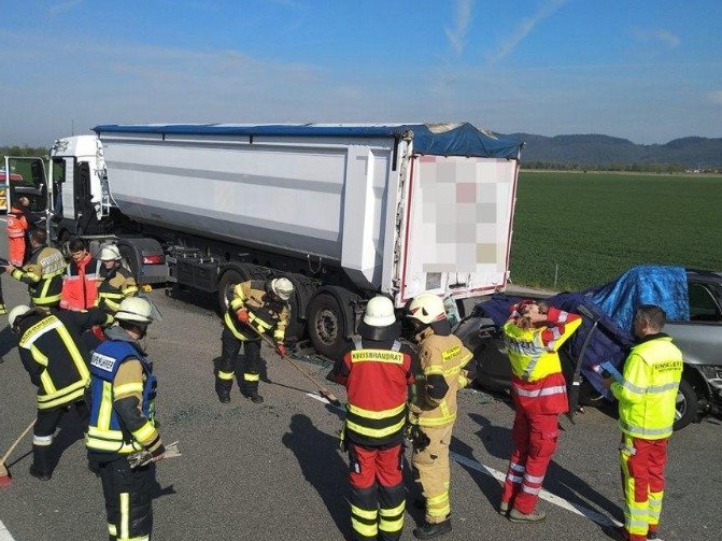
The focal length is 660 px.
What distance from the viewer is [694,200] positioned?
5712 cm

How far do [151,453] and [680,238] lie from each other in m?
30.2

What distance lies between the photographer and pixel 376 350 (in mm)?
4121

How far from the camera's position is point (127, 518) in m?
3.83

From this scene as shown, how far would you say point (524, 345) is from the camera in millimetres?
4706

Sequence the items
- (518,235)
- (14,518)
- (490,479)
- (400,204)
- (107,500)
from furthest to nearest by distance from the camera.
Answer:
1. (518,235)
2. (400,204)
3. (490,479)
4. (14,518)
5. (107,500)

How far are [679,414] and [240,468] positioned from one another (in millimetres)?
4313

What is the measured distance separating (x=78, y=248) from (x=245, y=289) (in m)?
1.89

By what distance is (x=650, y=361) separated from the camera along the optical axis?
14.3 feet

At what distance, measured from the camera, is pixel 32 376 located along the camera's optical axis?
16.7 ft

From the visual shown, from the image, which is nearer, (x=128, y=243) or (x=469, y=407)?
(x=469, y=407)

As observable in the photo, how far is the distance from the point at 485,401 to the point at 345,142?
144 inches

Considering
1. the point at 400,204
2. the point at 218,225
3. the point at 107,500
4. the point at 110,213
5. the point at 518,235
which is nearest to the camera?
the point at 107,500

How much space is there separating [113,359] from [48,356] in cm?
154

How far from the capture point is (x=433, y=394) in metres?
4.21

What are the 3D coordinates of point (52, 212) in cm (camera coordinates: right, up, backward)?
(-723, 136, -1554)

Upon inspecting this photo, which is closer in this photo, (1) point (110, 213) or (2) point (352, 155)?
(2) point (352, 155)

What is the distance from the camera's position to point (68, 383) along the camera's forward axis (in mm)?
5083

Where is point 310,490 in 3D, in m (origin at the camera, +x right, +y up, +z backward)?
(-0.40, -1.74, -5.18)

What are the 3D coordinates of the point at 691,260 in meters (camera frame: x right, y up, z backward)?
(11.33, 0.33, -22.73)

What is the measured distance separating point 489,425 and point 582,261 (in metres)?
15.2

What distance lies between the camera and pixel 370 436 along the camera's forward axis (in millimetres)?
4088

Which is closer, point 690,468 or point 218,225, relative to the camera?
point 690,468
